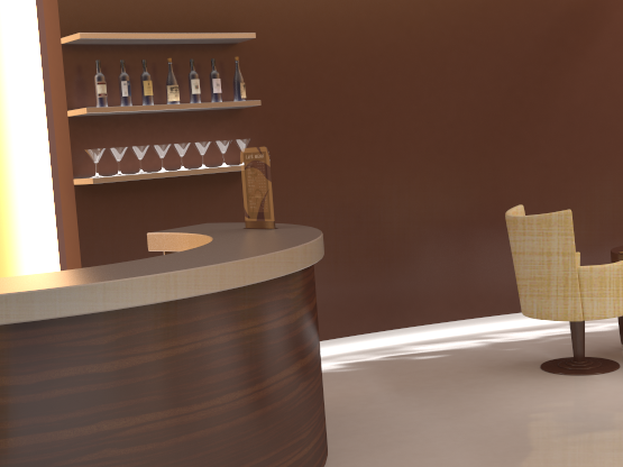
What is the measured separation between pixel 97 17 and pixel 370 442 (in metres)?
3.14

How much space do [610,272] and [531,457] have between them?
169 cm

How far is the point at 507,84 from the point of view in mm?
7593

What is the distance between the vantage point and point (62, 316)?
10.6ft

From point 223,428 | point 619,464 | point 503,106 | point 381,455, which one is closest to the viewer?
point 223,428

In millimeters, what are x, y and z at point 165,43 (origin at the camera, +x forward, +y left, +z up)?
(6442, 952, 1242)

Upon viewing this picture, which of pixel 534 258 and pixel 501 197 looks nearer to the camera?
pixel 534 258

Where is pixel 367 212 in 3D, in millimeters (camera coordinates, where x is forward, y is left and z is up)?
(7288, -409, 153)

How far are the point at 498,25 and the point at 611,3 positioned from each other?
0.94 m

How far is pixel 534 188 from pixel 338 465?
369 centimetres

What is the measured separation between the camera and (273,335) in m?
3.91

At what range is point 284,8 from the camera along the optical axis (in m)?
6.93

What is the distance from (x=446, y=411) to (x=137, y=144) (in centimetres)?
258

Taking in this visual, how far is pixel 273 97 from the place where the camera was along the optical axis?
692 cm

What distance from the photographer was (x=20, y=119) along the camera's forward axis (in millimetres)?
6684

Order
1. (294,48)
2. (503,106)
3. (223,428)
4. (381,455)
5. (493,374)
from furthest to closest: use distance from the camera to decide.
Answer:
(503,106) → (294,48) → (493,374) → (381,455) → (223,428)

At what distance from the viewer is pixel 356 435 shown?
16.9 ft

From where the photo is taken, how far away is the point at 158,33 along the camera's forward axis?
254 inches

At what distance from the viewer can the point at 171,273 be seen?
3.44 m

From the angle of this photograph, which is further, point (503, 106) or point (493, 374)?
point (503, 106)

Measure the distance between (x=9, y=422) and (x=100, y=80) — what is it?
3.20m

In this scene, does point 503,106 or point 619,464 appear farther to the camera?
point 503,106

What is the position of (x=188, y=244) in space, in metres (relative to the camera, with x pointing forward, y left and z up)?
(5.12, 0.64, -0.05)
